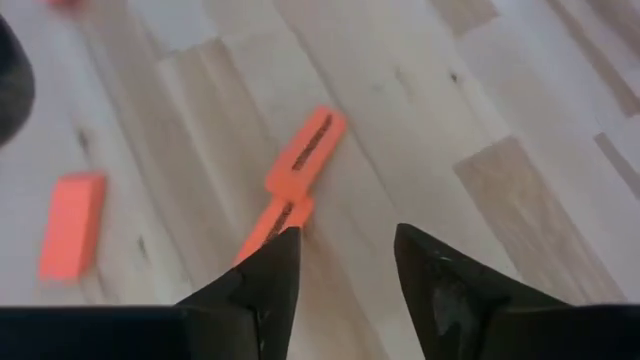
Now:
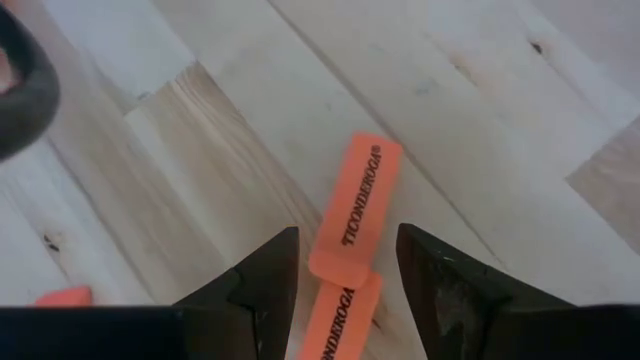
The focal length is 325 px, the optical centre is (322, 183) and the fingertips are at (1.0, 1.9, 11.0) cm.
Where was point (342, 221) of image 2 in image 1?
[295, 156]
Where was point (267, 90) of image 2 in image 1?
[264, 65]
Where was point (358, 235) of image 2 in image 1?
[303, 166]
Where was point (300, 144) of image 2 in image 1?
[278, 105]
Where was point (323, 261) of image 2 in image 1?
[276, 179]
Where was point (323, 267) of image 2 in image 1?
[276, 183]
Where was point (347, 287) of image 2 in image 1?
[289, 200]
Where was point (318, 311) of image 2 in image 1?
[266, 215]
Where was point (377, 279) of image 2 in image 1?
[311, 200]
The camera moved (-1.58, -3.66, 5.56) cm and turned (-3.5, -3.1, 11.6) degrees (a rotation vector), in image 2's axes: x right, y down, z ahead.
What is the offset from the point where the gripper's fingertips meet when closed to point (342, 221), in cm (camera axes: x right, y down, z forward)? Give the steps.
Match in image 1: (295, 156)
Lens distortion: small
Without the rotation = (295, 156) rotated by (3.5, 3.1, -11.6) degrees = (306, 140)
Shift in y = 140 − 221 = -81 px
Pixels from centre = 140 − 183 = -43 px
Depth = (focal length × move down − pixels from centre × move ahead) ÷ shift = (325 × (-3.66) − (-43) × 5.56) ÷ (-81) = (-1189.5 − (-239.08)) ÷ (-81) = -950.42 ÷ (-81) = 11.7 cm
Right of the camera = (x − centre x) × depth ÷ focal length = (342 − 322) × 11.7 ÷ 325 = 0.7 cm
Down from the camera = (y − centre y) × depth ÷ focal length = (221 − 183) × 11.7 ÷ 325 = 1.4 cm
From the fingertips = (right, down, depth) − fingertips = (0.7, 1.4, 11.7) − (1.0, 1.9, 11.0) = (-0.3, -0.5, 0.7) cm
If I closed now, would that point be between the fingertips? maybe
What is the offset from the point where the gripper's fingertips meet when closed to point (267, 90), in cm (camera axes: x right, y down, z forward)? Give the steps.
Match in image 1: (264, 65)
Lens distortion: small
Without the rotation = (264, 65) rotated by (3.5, 3.1, -11.6) degrees = (256, 56)
Shift in y = 56 − 90 = -34 px
Pixels from centre = 56 − 183 = -127 px
Depth = (focal length × move down − pixels from centre × move ahead) ÷ shift = (325 × (-3.66) − (-127) × 5.56) ÷ (-34) = (-1189.5 − (-706.12)) ÷ (-34) = -483.38 ÷ (-34) = 14.2 cm
Right of the camera = (x − centre x) × depth ÷ focal length = (267 − 322) × 14.2 ÷ 325 = -2.4 cm
Down from the camera = (y − centre y) × depth ÷ focal length = (90 − 183) × 14.2 ÷ 325 = -4.1 cm
From the fingertips = (right, down, depth) − fingertips = (-2.4, -4.1, 14.2) − (1.0, 1.9, 11.0) = (-3.4, -6.0, 3.2) cm
If I closed now, would that point be between the fingertips? no
